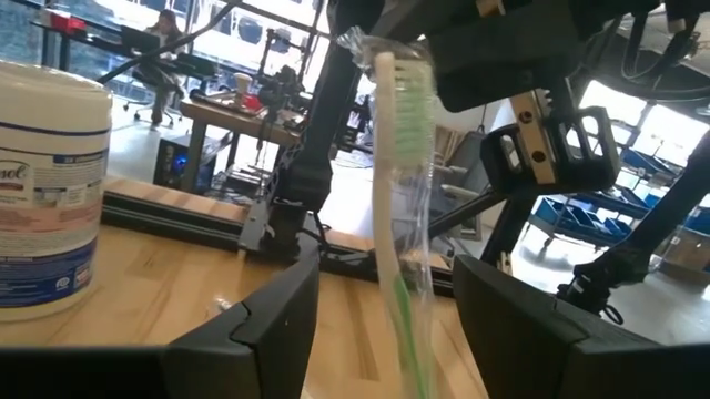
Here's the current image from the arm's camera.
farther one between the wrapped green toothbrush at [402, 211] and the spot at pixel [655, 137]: The spot at pixel [655, 137]
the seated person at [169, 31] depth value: 3.72 metres
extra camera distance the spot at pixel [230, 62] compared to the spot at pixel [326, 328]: 3.30 metres
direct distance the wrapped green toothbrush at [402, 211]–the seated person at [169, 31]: 4.50 metres
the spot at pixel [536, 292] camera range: 0.08 metres
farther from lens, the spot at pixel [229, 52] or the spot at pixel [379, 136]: The spot at pixel [229, 52]
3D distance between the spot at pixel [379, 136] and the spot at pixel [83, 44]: 4.67 metres
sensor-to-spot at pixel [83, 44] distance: 3.55 metres
